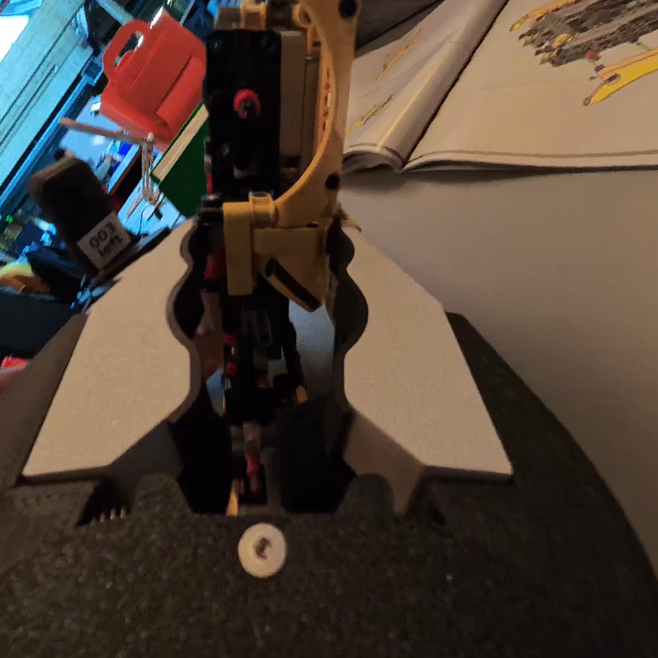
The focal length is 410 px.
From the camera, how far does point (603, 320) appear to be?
182 millimetres

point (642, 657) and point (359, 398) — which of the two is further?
point (359, 398)

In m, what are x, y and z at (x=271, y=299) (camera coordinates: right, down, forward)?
(-0.023, -0.012, 0.152)

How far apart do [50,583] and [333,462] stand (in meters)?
0.118

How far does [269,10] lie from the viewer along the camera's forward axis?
11.7 cm

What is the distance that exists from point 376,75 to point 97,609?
50.5 cm

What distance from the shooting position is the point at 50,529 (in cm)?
5.5

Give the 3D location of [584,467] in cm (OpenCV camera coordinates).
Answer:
(3.7, 2.0, 7.3)

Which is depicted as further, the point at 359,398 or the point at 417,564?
the point at 359,398

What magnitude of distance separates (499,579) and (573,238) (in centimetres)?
19.0

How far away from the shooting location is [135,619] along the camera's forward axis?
0.047 meters

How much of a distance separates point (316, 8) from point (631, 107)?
0.618 feet

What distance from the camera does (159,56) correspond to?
3.004ft

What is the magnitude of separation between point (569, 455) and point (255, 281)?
99mm

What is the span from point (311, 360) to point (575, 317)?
0.159 meters

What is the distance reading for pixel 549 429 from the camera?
0.077 metres

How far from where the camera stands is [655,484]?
153mm

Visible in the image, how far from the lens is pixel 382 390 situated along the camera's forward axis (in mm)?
79

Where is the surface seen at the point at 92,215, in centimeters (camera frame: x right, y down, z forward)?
(-18.2, -8.7, 28.0)

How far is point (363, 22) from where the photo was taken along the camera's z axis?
477 millimetres
